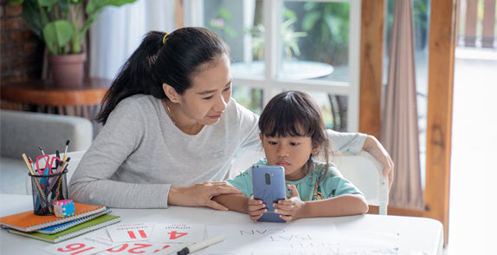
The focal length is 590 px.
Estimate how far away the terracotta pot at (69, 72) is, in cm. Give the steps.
Opposite edges: (49, 60), (85, 60)
True size ≈ 18.9 cm
Size in the image = 85 - 49 = 36 px
Depth = focal length × true size / size in the image = 590 × 18.9 / 36 = 309.8 cm
